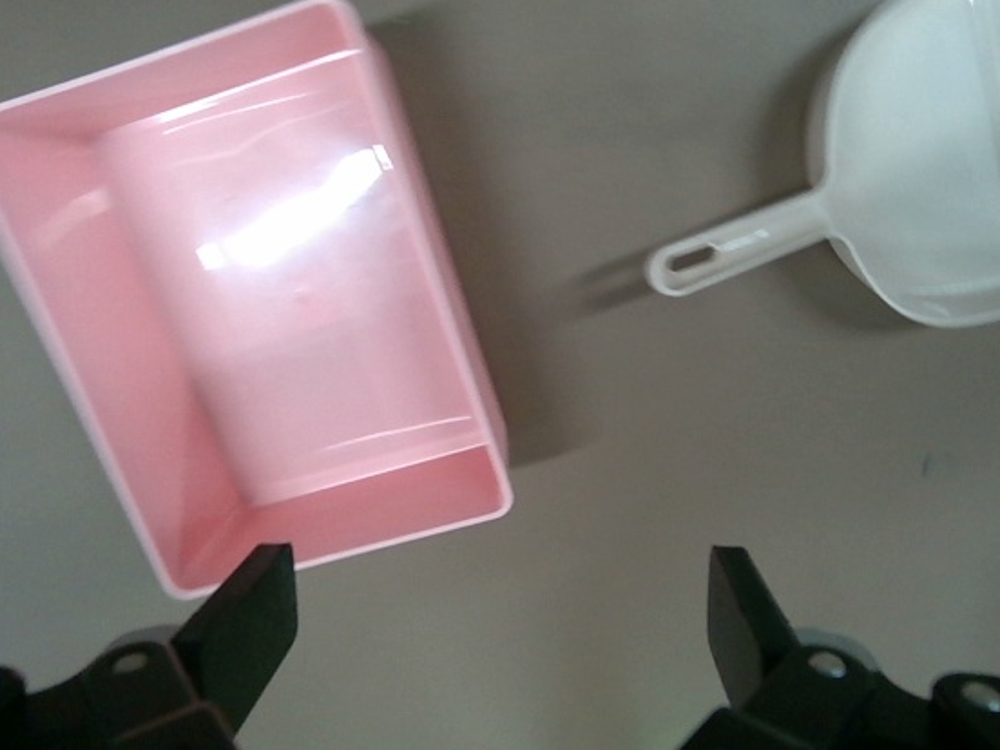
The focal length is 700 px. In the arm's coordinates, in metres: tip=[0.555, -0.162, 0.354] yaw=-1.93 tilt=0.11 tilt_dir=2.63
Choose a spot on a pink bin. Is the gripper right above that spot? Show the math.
Pink bin: pixel (33, 243)
Where the gripper would land: (539, 311)
Gap right in the picture: about -0.304 m
Gap up in the picture: about 0.064 m
Picture right, in the arm's axes = (cos(yaw), sin(yaw)) = (cos(-1.93), sin(-1.93)) = (-0.352, -0.936)
Picture up, in the arm's axes = (-sin(yaw), cos(yaw)) = (0.936, -0.352)
Move = gap right * picture right + gap up * picture up = -0.304 * (-0.352, -0.936) + 0.064 * (0.936, -0.352) = (0.167, 0.262) m
New position = tip + move = (0.555, -0.162) + (0.167, 0.262) = (0.722, 0.100) m
Distance to move = sqrt(0.167^2 + 0.262^2) = 0.311 m
Lined up (within 0.02 m)? 0.311 >= 0.02, so no
